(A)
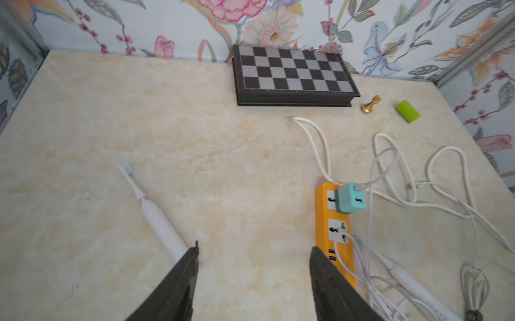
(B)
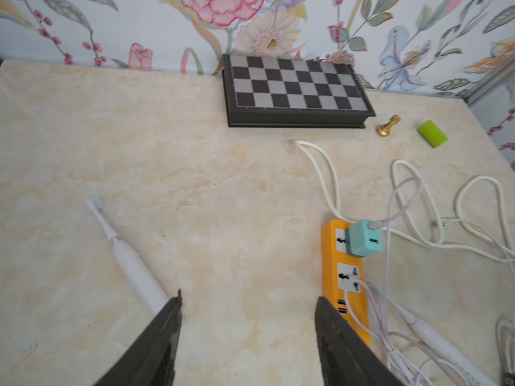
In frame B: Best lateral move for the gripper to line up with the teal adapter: right.
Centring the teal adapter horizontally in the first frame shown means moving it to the left.
